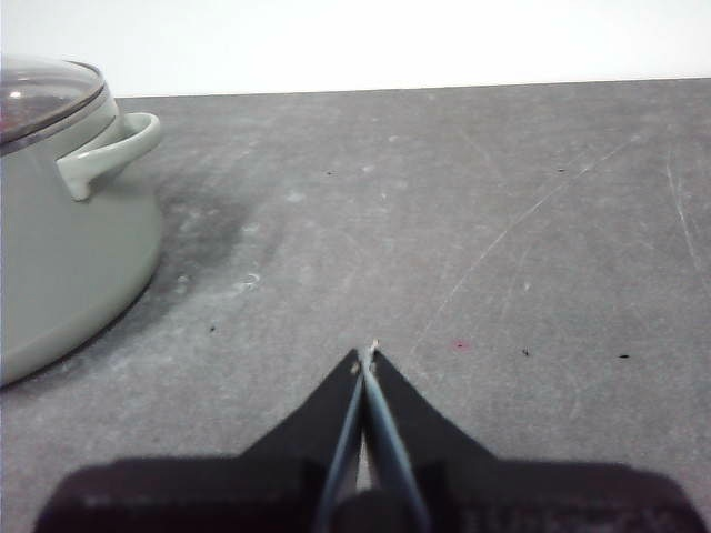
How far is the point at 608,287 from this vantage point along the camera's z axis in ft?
1.085

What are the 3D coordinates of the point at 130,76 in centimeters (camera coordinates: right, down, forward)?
(-36.4, -29.5, 78.5)

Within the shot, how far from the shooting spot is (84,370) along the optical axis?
0.303 m

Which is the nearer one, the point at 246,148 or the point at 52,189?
the point at 52,189

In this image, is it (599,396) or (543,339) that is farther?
(543,339)

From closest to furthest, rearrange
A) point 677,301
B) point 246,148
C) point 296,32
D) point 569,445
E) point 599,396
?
point 569,445
point 599,396
point 677,301
point 246,148
point 296,32

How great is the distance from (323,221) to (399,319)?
0.145 meters

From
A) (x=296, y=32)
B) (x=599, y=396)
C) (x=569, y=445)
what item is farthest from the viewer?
(x=296, y=32)

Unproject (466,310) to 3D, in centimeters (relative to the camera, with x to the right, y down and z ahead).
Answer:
(6.6, 2.9, 32.3)

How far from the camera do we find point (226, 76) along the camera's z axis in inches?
30.14

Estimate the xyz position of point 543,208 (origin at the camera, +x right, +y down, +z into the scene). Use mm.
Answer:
(150, -48, 421)

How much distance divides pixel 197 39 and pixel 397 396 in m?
0.776

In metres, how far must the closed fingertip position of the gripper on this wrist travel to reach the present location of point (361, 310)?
0.198

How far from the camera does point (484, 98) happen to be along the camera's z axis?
2.197ft

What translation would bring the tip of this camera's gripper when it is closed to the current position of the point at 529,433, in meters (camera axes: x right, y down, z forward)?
(0.081, 0.057, 0.113)

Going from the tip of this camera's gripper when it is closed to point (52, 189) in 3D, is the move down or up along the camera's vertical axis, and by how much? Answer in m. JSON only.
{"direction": "up", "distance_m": 0.065}

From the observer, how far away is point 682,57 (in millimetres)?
664

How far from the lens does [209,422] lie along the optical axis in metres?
0.265

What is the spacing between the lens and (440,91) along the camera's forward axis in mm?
708

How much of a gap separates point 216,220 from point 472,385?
28.1 centimetres

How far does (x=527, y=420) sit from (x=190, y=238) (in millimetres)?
305

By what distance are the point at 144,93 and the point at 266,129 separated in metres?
0.296

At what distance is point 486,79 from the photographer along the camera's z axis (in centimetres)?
71.8

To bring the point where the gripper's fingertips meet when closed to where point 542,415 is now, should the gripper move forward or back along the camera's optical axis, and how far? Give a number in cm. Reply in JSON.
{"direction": "forward", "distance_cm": 12.0}

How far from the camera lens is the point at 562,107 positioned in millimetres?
617

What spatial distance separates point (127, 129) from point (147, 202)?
5.1cm

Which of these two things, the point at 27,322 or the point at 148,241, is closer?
the point at 27,322
